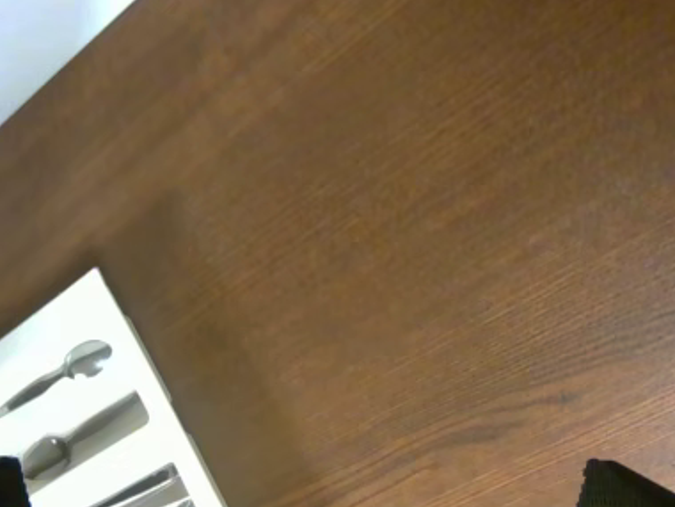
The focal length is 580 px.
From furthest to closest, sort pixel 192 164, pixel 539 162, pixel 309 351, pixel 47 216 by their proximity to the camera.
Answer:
1. pixel 47 216
2. pixel 192 164
3. pixel 309 351
4. pixel 539 162

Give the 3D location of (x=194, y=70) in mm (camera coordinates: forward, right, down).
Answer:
(443, -111, -141)

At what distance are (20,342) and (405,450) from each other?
0.963 feet

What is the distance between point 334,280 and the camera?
1.328 ft

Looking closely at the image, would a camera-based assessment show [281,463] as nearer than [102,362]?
Yes

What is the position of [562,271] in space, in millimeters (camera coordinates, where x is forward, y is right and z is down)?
(366, 138, 11)

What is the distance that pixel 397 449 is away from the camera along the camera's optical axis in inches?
15.26

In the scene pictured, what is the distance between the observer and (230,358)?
16.67 inches

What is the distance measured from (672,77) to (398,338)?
227 mm

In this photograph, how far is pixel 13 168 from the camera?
0.49 m

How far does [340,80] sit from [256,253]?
136mm

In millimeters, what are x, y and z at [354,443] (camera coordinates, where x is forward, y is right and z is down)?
(396, 11, 132)

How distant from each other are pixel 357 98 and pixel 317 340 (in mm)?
171

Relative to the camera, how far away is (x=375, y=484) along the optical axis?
1.279 feet

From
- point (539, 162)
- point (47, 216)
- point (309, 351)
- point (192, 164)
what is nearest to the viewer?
point (539, 162)

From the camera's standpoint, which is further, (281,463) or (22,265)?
(22,265)

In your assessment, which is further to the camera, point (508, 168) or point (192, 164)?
point (192, 164)

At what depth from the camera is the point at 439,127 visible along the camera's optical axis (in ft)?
1.28

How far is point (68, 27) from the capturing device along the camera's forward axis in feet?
1.47

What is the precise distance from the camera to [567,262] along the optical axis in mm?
366

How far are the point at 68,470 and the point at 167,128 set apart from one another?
0.954ft

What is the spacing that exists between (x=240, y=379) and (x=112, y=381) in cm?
11.1

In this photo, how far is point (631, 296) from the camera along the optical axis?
356 millimetres
